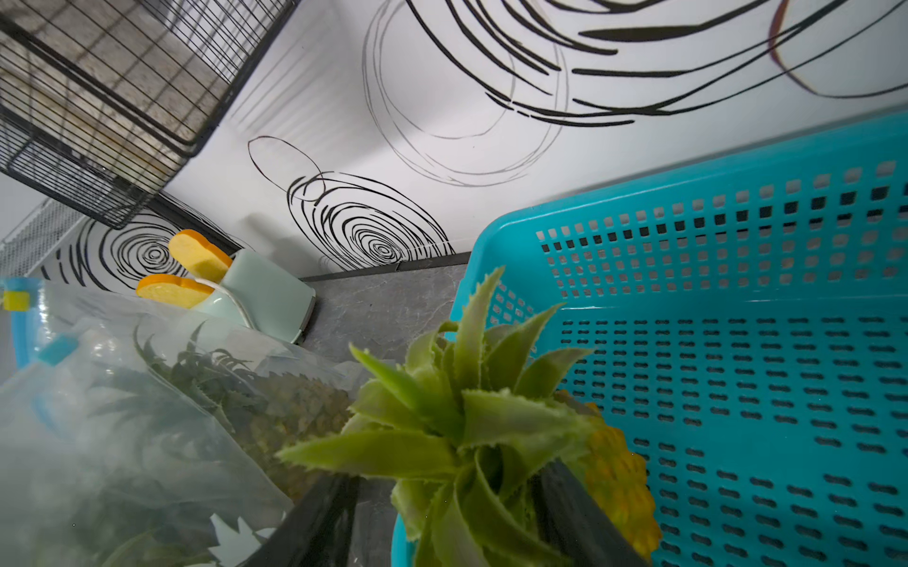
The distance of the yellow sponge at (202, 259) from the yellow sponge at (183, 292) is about 2.5in.
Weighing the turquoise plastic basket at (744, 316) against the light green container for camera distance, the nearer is the turquoise plastic basket.
